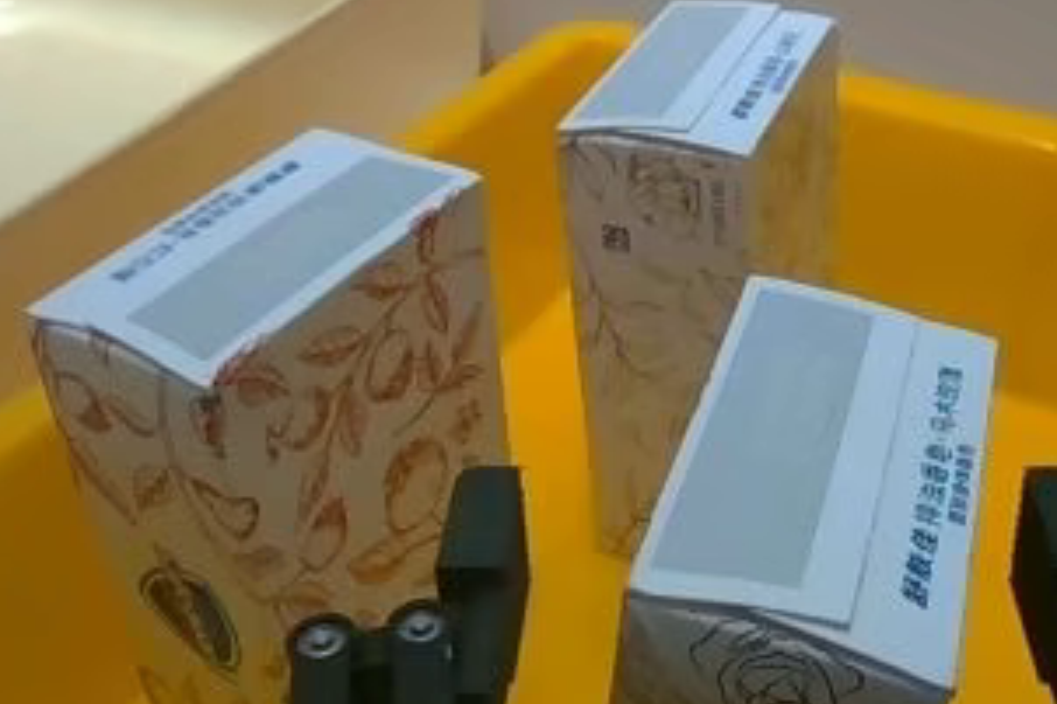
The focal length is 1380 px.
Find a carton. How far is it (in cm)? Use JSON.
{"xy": [271, 383], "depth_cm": 18.3}
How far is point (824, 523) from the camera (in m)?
0.151
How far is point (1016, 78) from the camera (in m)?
0.404
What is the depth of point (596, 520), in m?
0.282
